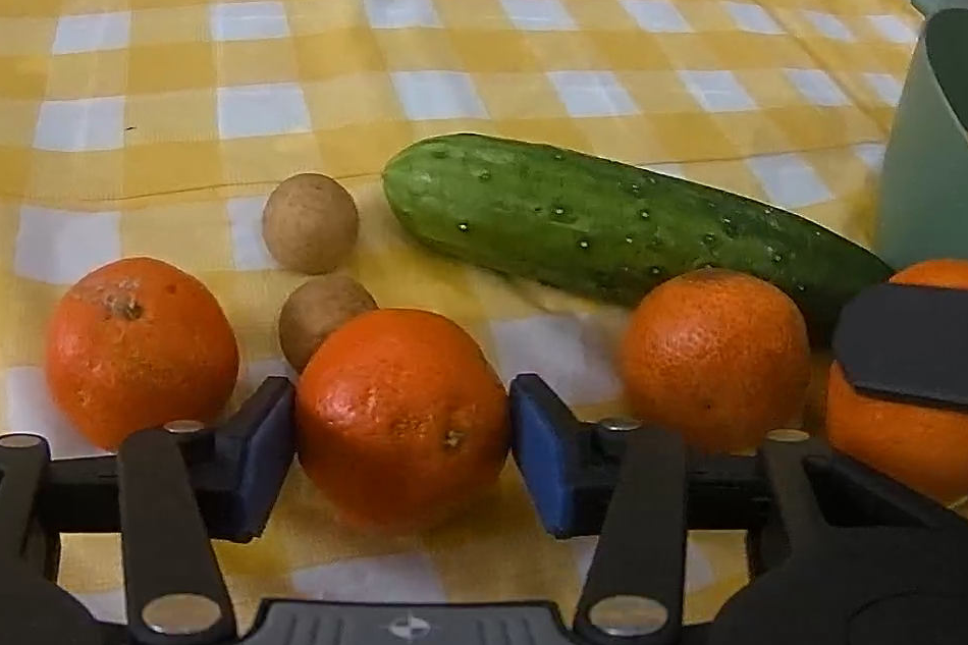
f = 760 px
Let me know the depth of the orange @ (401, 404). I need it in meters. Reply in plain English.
Measured from the camera, the orange @ (401, 404) is 0.129 m away.
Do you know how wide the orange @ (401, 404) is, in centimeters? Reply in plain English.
For the orange @ (401, 404), the width is 3.9 cm.
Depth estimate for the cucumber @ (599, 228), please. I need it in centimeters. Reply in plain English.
The estimated depth of the cucumber @ (599, 228) from the camera is 18.9 cm.
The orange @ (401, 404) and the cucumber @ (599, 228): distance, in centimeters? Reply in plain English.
A straight line from the orange @ (401, 404) to the cucumber @ (599, 228) would be 8.3 cm long.
